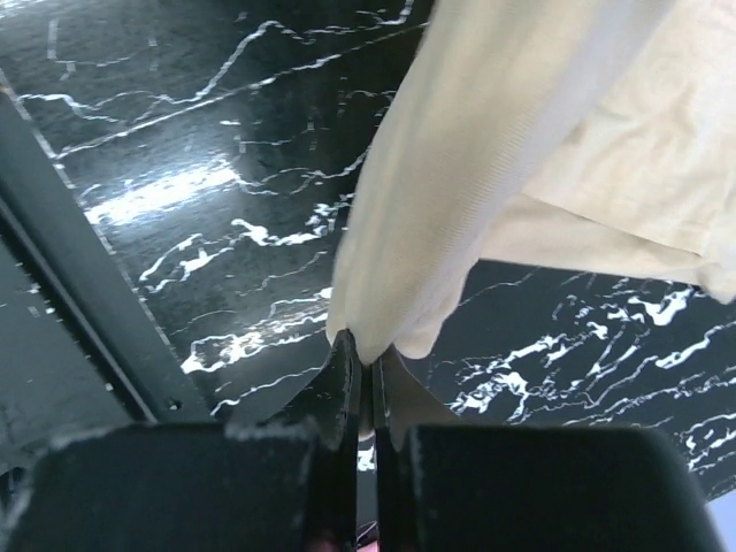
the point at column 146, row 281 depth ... 260 mm
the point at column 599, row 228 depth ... 300 mm
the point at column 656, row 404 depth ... 394 mm
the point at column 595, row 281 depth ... 333 mm
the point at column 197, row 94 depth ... 234 mm
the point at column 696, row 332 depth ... 376 mm
